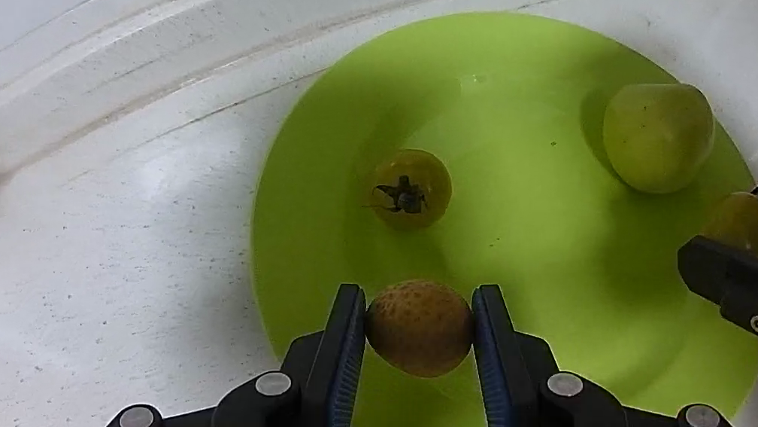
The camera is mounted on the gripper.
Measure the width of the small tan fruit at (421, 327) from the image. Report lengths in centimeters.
It's about 2.7 cm across.
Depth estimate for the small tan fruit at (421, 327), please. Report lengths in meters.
That's 0.104 m.
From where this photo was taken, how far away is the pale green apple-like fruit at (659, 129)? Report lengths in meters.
Maybe 0.161 m.
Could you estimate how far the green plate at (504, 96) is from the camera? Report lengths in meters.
Looks like 0.212 m.
